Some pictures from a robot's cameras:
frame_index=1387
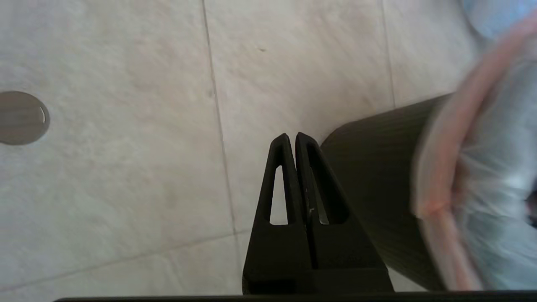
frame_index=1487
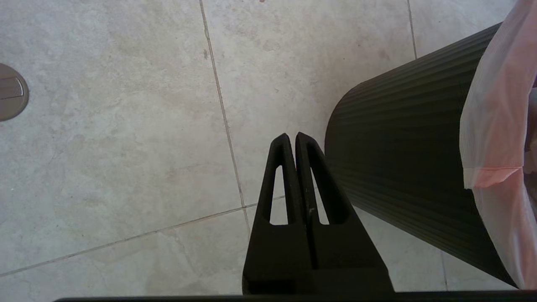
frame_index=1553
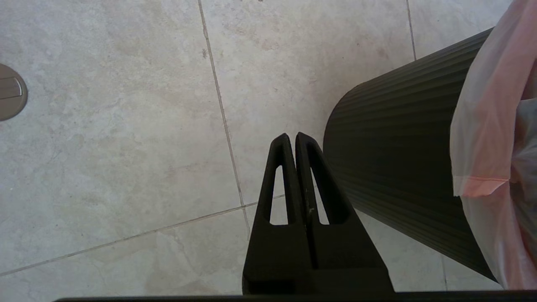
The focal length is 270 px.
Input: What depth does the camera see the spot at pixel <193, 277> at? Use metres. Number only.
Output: 0.340
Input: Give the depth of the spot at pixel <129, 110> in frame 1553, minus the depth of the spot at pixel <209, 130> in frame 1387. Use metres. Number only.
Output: -0.064
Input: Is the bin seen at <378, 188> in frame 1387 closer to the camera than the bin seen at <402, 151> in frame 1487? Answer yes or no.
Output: No.
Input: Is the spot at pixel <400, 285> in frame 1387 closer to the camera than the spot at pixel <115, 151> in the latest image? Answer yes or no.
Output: No.
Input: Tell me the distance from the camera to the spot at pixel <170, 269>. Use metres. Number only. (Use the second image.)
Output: 0.331
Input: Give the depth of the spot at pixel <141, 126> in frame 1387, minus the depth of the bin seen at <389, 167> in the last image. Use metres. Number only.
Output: 0.103
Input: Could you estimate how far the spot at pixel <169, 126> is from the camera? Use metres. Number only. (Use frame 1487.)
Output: 0.323
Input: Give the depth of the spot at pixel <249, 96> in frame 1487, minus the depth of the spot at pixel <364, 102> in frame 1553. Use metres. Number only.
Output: 0.050
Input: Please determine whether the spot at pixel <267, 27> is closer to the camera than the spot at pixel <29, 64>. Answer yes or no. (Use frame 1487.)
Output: No.
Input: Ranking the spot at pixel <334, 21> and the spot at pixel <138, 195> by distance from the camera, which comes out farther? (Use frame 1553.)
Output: spot at pixel <334, 21>
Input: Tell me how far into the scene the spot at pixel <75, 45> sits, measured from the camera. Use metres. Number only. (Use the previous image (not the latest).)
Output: 0.288
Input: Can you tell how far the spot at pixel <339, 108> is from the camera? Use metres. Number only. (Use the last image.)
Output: 0.363
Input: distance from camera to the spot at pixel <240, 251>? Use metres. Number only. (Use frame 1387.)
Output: 0.385
